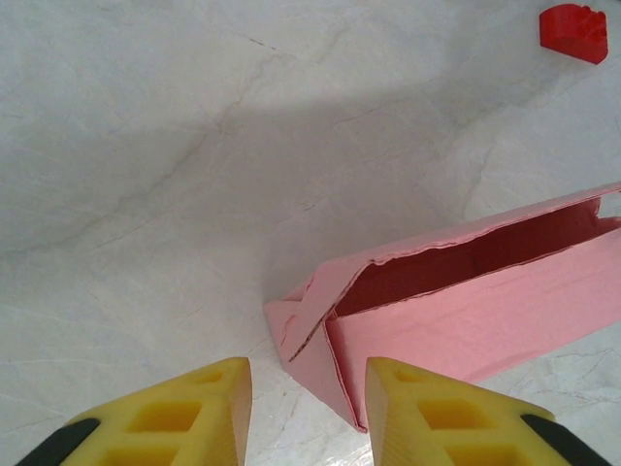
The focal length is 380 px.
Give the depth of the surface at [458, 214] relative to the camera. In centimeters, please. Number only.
27.0
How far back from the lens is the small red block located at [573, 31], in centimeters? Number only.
31.2
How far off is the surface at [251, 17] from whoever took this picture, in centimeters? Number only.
25.1
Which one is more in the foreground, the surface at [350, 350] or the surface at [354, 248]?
surface at [350, 350]
